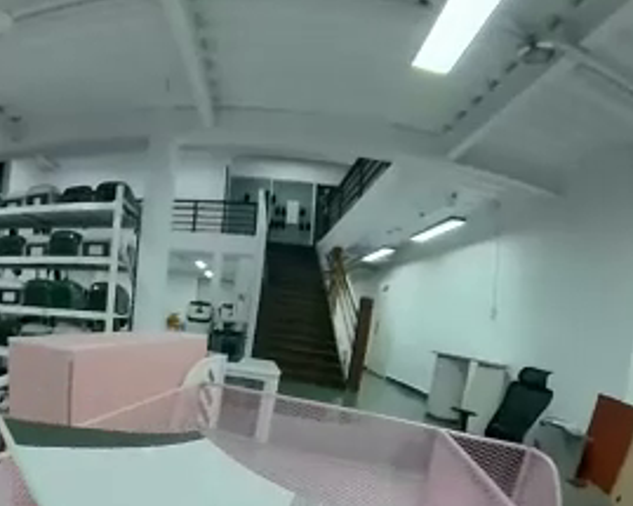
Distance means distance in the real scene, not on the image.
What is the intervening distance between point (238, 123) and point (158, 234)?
1.17 metres

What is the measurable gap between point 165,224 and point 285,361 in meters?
3.16

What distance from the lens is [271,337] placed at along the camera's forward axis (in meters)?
5.49

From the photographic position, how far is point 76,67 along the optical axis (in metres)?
2.30

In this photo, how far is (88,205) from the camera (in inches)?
95.05

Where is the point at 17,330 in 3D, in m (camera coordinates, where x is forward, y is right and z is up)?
(2.261, -2.458, -0.501)

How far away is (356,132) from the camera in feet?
10.88

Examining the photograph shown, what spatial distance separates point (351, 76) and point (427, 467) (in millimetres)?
2858

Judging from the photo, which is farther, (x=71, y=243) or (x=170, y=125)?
(x=170, y=125)

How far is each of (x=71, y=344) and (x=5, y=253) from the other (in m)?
3.31

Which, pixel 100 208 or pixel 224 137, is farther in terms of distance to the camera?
pixel 224 137

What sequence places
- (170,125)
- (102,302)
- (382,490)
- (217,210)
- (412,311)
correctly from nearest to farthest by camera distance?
(382,490) < (102,302) < (170,125) < (412,311) < (217,210)

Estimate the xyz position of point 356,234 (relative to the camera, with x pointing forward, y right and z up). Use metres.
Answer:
(6.328, 0.637, 0.302)

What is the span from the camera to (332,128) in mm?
3287

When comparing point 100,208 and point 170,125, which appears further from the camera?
point 170,125

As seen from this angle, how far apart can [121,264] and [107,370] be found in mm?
2684

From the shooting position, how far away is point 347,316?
5.53m

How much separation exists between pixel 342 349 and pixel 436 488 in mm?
5216

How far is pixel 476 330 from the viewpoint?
4278mm

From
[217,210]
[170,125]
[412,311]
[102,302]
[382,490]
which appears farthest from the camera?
[217,210]

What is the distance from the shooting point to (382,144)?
333.3 centimetres

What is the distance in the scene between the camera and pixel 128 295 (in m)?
2.68

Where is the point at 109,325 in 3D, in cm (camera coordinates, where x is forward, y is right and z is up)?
(225.6, -145.4, -46.3)
